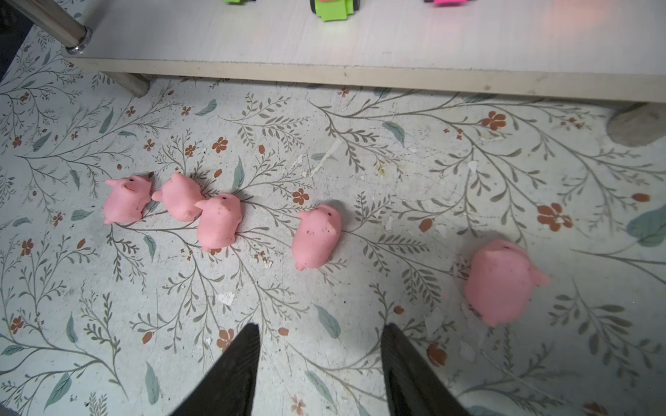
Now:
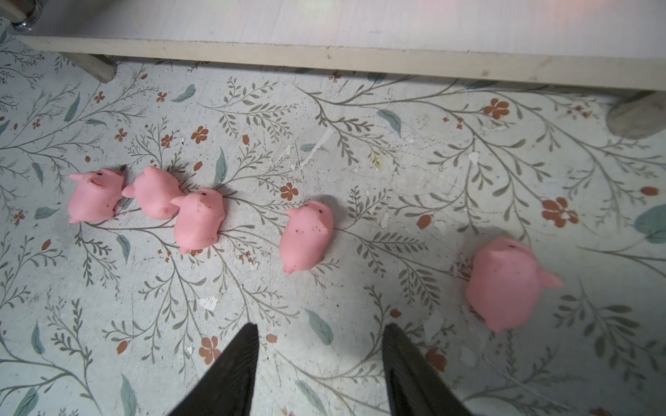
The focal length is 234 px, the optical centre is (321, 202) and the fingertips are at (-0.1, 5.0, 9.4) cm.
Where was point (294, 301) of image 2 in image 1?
[304, 297]
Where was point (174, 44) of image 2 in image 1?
[208, 64]
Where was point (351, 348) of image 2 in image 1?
[357, 342]
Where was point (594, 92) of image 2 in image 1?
[587, 104]
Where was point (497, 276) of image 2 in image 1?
[493, 275]
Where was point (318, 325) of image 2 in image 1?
[326, 319]
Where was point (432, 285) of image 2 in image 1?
[433, 284]
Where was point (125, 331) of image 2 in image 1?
[150, 323]
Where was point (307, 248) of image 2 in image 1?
[317, 248]
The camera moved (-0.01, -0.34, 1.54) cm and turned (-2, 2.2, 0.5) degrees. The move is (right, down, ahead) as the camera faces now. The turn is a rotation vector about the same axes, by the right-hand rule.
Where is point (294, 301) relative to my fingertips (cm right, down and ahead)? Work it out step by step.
Match in image 1: (304, 297)
Lens distortion: small
Without the rotation = (304, 297) rotated by (2, -2.2, -0.5) degrees = (296, 288)
Disparity in y = 288 - 301 = -13 px
Pixels from centre = 288 - 202 = 86 px
Depth = (focal length × move down - pixels from centre × move ahead) / disparity = (234 × (-0.34) - 86 × 1.54) / (-13) = (-79.56 - 132.44) / (-13) = -212 / (-13) = 16.3 cm
Right of the camera ≈ -1.9 cm
Down from the camera ≈ 6.4 cm
From the fingertips = (right, down, depth) - fingertips = (-1.9, 6.4, 16.3) - (-0.1, 5.0, 9.4) = (-1.8, 1.4, 6.9) cm
Between the fingers? no
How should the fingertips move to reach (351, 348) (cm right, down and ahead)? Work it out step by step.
Match in image 1: (357, 342)
Lens distortion: small
Without the rotation = (357, 342) rotated by (2, -2.2, -0.5) degrees = (348, 330)
Disparity in y = 330 - 348 = -18 px
Pixels from centre = 330 - 202 = 128 px
Depth = (focal length × move down - pixels from centre × move ahead) / disparity = (234 × (-0.34) - 128 × 1.54) / (-18) = (-79.56 - 197.12) / (-18) = -276.68 / (-18) = 15.4 cm
Right of the camera ≈ 2.0 cm
Down from the camera ≈ 9.0 cm
From the fingertips = (right, down, depth) - fingertips = (2.0, 9.0, 15.4) - (-0.1, 5.0, 9.4) = (2.1, 4.0, 6.0) cm
Between the fingers? no
